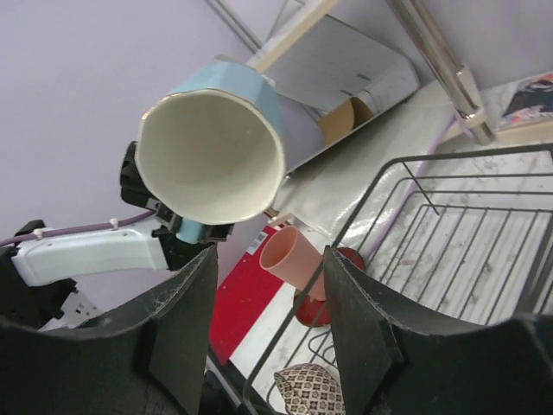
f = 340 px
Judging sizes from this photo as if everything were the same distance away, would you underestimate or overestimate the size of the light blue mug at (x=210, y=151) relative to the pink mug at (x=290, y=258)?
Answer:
Overestimate.
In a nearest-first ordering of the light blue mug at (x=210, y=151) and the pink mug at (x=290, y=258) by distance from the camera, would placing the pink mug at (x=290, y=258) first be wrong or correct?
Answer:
Wrong.
